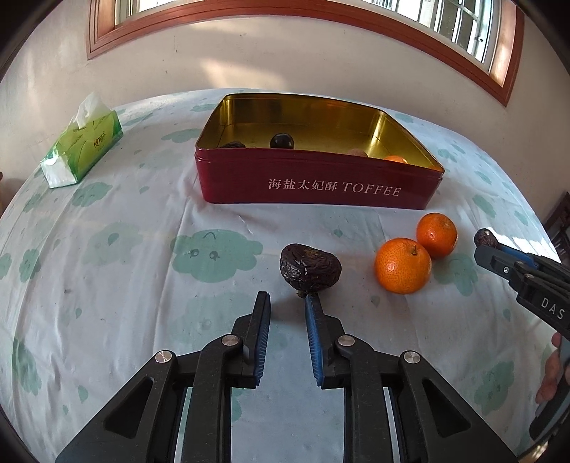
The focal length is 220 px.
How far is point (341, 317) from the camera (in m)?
0.128
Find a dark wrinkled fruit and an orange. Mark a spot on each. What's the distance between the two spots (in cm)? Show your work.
Dark wrinkled fruit: at (309, 269), depth: about 11.2 cm
Orange: at (402, 264), depth: about 12.3 cm
Gap across the image: about 6.1 cm
Depth gap = 12.3 - 11.2 = 1.1 cm
Straight-line distance = sqrt(gap across the image^2 + depth gap^2) = sqrt(6.1^2 + 1.1^2) = 6.2 cm
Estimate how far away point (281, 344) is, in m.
0.116
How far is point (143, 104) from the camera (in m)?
0.364
